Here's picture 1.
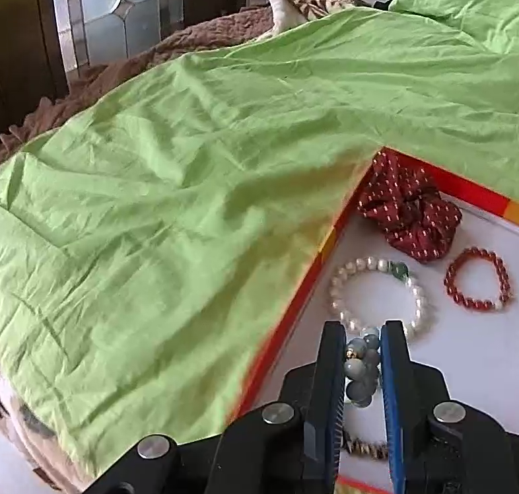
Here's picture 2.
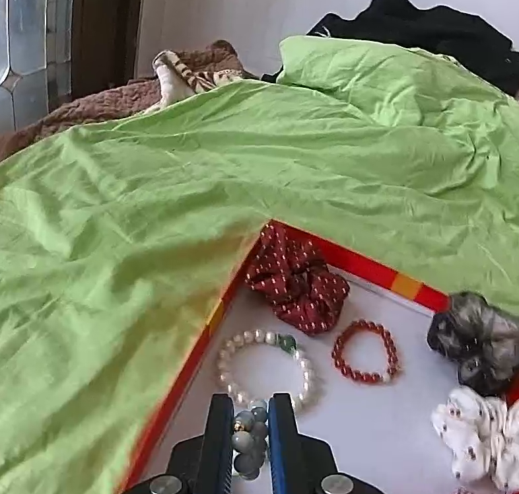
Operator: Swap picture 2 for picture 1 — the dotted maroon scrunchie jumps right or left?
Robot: Right
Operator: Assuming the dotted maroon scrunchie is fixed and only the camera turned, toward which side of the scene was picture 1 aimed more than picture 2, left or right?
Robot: Left
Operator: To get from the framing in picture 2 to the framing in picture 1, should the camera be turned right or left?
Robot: Left
